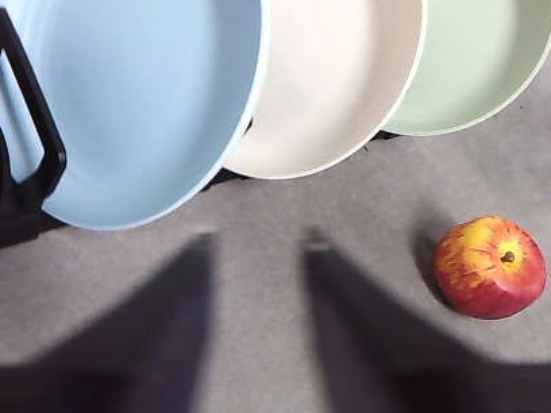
Suppose a half-photo thumbnail must include the apple seen at <492, 267>. Which half, right or left, should it show? right
Reading the photo right to left like a line of Arabic text, do you come to the apple seen at <492, 267> after or before the photo's centre? before
